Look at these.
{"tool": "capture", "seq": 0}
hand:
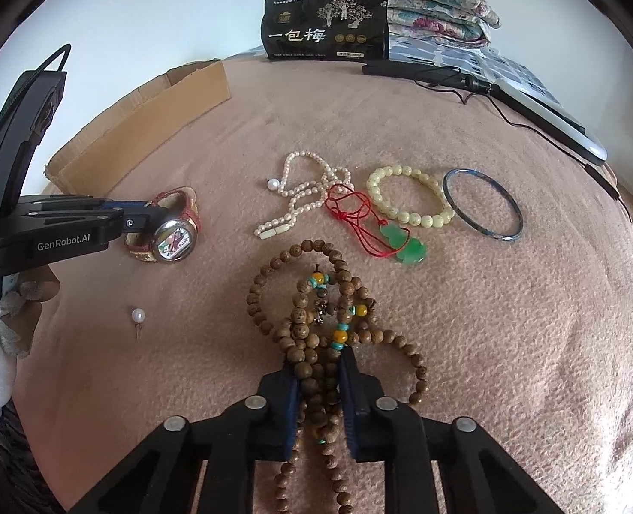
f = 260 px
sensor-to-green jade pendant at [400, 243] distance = 14.7 cm.
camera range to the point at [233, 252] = 15.6 cm.
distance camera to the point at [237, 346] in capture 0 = 12.3 cm.
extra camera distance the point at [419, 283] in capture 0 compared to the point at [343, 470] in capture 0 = 4.8 cm.
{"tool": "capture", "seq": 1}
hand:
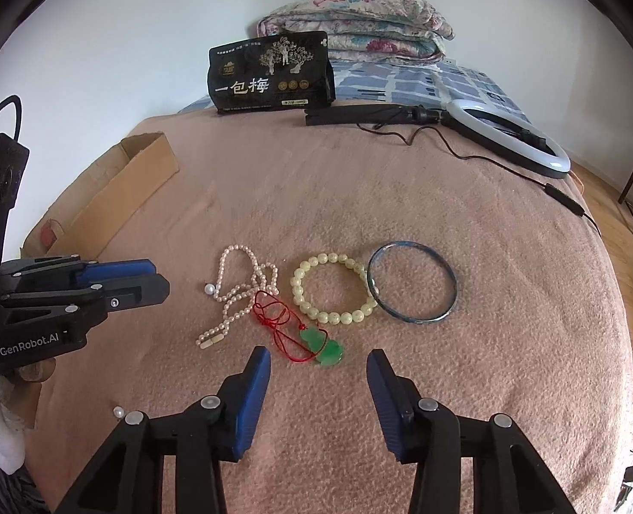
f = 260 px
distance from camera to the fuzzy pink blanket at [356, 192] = 25.5 cm.
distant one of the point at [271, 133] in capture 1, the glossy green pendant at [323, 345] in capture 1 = The point at [271, 133] in capture 1.
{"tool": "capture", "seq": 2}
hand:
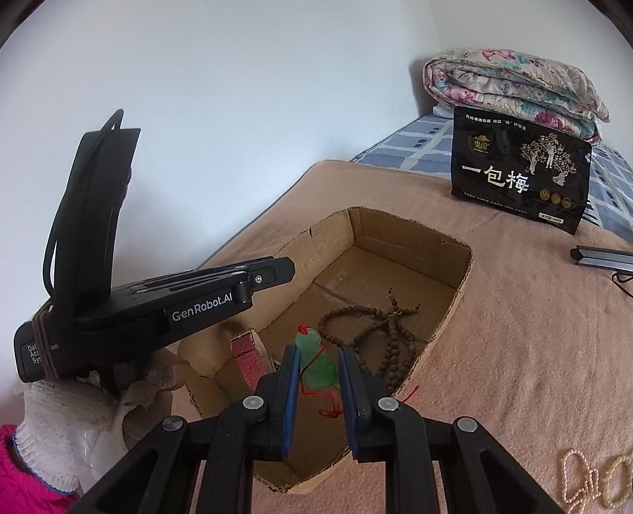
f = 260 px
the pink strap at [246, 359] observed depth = 19.1 cm.
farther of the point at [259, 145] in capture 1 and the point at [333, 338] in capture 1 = The point at [259, 145] in capture 1.
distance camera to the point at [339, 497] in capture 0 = 7.5 cm.
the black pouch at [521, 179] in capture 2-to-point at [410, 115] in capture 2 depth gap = 56.2 cm.
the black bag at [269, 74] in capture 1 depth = 38.9 cm.
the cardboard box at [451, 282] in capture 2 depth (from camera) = 25.8 cm.
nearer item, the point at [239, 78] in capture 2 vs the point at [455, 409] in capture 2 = The point at [455, 409] in capture 2.
